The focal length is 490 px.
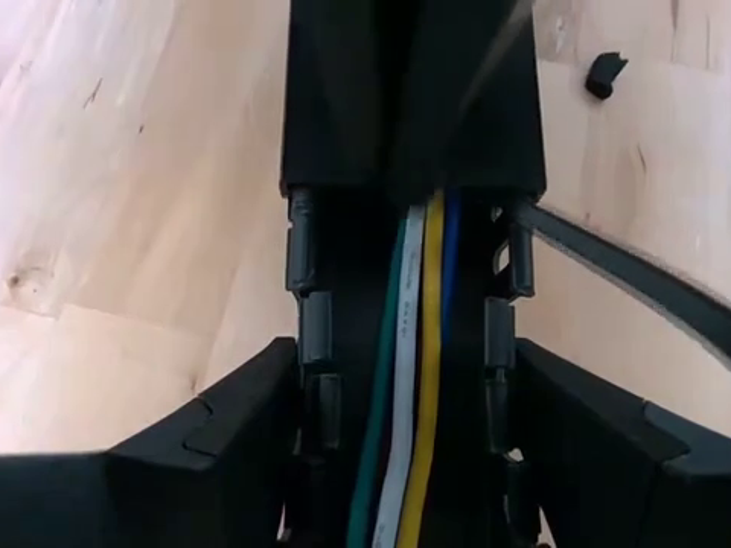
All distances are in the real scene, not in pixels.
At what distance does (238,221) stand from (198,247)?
0.52 inches

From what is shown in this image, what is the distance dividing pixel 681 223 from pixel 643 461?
0.350ft

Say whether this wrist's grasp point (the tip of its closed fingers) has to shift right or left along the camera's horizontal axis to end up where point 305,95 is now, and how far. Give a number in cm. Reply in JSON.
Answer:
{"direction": "left", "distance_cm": 2.1}

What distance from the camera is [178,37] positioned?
0.155m

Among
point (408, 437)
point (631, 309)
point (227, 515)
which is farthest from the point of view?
point (631, 309)

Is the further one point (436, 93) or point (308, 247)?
point (308, 247)

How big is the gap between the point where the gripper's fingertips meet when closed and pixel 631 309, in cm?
7.0

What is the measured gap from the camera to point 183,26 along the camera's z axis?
0.156 meters

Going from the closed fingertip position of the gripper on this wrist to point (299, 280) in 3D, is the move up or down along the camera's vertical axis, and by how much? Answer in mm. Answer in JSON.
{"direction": "up", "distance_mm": 19}

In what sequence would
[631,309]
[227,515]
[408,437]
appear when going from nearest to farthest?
[227,515], [408,437], [631,309]

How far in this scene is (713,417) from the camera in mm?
129

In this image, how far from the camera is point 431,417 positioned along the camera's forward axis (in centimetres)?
8.8

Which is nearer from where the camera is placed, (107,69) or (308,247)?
(308,247)

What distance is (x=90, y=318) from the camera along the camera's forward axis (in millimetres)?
132

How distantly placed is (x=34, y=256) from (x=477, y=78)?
12.9 centimetres

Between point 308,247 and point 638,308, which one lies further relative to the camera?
point 638,308

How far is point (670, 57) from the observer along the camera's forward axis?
15.7 cm

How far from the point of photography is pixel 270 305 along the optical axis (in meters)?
0.134

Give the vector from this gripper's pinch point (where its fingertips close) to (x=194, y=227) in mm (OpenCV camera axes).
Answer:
(-58, -33, 30)

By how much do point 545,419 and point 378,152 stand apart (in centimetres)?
5.5

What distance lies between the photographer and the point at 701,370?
0.433ft

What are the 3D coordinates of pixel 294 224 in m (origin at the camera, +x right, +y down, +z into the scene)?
(-0.013, -0.009, 0.092)

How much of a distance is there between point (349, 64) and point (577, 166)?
0.100 meters

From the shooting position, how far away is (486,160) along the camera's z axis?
0.092 meters

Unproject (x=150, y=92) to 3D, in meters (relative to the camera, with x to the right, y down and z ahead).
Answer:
(-0.066, -0.055, 0.150)

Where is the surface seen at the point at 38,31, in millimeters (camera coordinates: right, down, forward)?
(-103, -77, 155)

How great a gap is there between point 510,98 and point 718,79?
0.349ft
